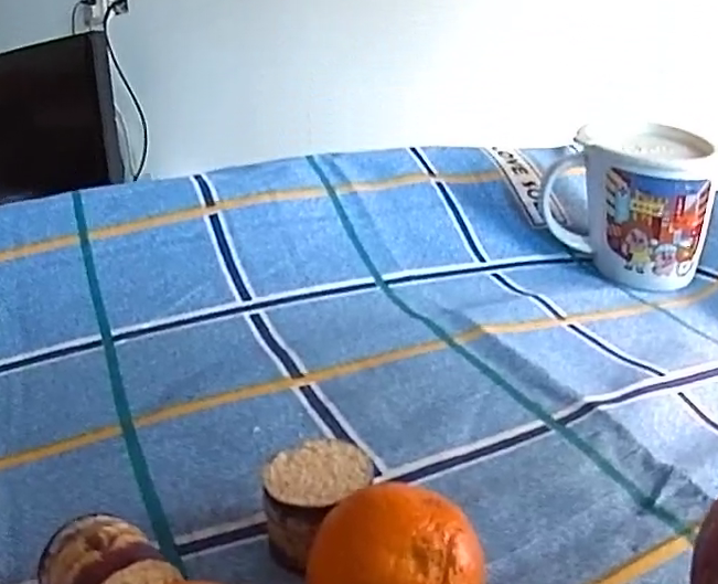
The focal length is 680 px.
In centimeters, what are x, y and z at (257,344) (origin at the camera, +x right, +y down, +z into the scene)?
(-5.0, 2.6, 32.9)

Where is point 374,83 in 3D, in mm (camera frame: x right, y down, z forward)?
(34, -427, 1326)

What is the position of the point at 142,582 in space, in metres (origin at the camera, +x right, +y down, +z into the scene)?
(-0.055, 0.070, 0.151)

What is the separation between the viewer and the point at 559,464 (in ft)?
0.779

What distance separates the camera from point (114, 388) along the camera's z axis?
29.1 centimetres

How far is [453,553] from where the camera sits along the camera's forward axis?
15.6 cm

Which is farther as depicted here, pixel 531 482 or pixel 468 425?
pixel 468 425

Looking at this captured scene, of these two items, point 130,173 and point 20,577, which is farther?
point 130,173

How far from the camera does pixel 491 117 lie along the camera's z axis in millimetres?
1231

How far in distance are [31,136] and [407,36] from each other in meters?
1.028

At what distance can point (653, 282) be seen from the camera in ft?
1.379

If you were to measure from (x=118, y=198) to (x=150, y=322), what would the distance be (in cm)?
10.2

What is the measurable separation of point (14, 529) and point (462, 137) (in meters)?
1.183

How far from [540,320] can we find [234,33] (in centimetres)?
130.1

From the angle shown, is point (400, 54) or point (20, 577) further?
point (400, 54)

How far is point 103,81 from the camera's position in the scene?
146.2 centimetres

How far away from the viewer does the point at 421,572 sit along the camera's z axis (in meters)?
0.150

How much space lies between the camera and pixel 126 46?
161.0cm

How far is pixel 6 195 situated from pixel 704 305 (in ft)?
6.226

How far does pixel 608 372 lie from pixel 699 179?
16.3 cm

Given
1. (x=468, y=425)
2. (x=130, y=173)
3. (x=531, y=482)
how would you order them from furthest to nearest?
(x=130, y=173) → (x=468, y=425) → (x=531, y=482)

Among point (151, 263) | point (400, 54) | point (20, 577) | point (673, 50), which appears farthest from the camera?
point (400, 54)

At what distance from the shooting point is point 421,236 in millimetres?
431
